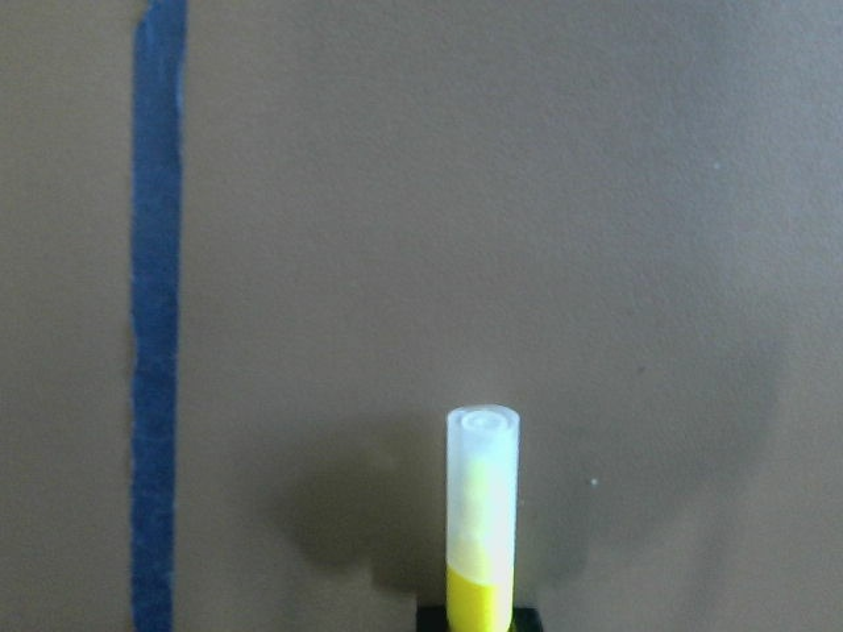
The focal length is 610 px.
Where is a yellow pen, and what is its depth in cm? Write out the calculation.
Position in the image: (481, 431)
Opposite edges: (447, 517), (514, 519)
Size in the image = sqrt((514 - 447)**2 + (519 - 517)**2) = 67 px
True size ~ 1.5 cm
Depth = focal length * true size / size in the image = 610 * 1.5 / 67 = 13.7 cm
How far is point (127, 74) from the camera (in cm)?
12.0
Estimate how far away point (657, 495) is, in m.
0.150
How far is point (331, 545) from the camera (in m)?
0.147
